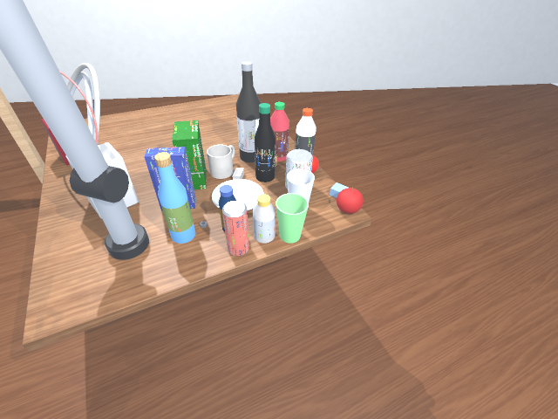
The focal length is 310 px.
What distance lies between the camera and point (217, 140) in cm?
112.8

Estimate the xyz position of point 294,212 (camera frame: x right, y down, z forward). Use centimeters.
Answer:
(3.8, 0.8, 76.9)

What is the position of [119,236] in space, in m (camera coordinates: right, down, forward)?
(-0.355, 0.061, 0.687)

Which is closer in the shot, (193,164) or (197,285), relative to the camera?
(197,285)

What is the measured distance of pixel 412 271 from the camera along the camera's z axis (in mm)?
1660

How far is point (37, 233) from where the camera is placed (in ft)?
2.524

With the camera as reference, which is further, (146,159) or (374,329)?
(374,329)

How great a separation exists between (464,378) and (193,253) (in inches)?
49.28

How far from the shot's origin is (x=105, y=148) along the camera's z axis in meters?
0.786

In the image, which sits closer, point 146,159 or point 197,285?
point 197,285

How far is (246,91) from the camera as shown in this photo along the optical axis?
0.883 metres

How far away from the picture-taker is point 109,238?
28.18 inches

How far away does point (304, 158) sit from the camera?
2.788 feet

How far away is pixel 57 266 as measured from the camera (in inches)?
27.43

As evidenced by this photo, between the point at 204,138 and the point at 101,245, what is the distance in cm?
54.6

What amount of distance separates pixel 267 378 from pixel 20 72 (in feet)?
4.072

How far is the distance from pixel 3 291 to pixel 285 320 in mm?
1398
